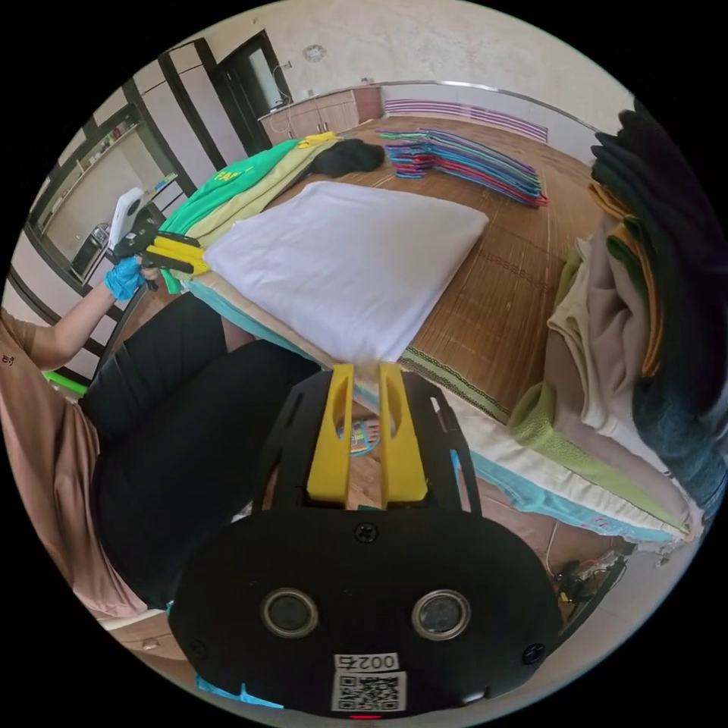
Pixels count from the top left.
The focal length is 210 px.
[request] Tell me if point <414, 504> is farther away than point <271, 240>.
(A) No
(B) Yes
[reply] A
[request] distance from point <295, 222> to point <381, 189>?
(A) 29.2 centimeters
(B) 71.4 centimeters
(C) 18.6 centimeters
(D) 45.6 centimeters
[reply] C
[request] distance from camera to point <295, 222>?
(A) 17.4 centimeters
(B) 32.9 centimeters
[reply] B
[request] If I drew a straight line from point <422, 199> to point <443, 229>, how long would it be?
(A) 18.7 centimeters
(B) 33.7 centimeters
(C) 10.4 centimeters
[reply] C
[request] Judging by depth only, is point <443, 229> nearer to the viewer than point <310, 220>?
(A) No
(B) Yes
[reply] B
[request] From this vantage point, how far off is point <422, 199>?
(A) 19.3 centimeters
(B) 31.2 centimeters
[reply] B
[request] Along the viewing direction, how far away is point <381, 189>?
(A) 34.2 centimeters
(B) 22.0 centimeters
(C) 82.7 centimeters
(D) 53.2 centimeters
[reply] A
